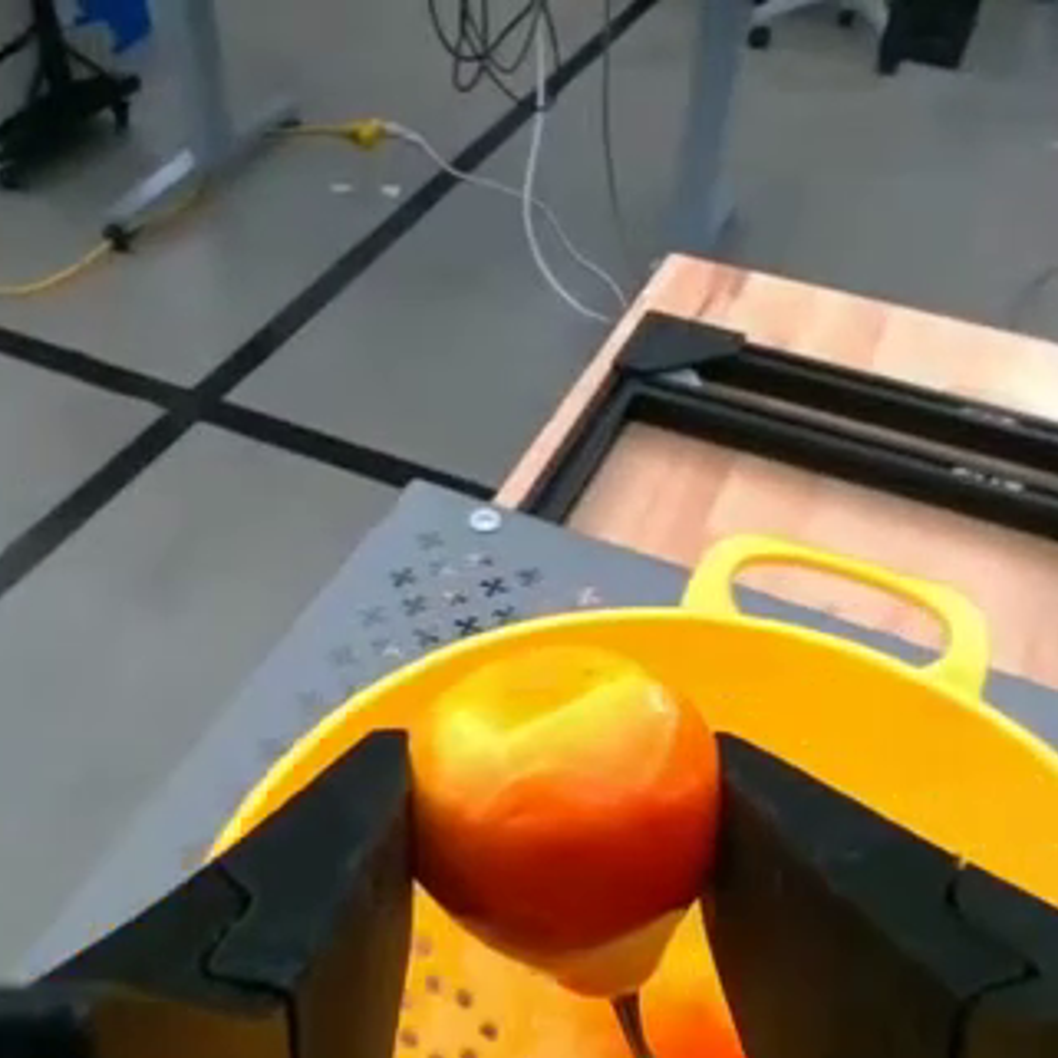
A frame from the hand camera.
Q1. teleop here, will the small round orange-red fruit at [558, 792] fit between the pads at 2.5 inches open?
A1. yep

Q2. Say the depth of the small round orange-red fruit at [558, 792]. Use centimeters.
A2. 8.6 centimeters

